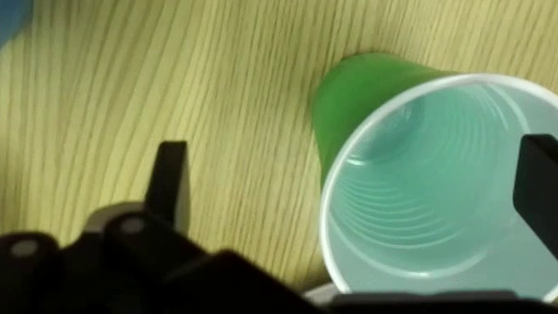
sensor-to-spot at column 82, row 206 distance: 31 centimeters
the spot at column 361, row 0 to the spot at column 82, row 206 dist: 17 centimeters
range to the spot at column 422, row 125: 30 centimeters
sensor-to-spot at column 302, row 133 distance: 31 centimeters
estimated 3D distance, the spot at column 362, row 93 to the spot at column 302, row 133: 9 centimeters
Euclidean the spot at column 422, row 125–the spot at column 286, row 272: 11 centimeters
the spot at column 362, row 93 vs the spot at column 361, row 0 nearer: the spot at column 362, row 93
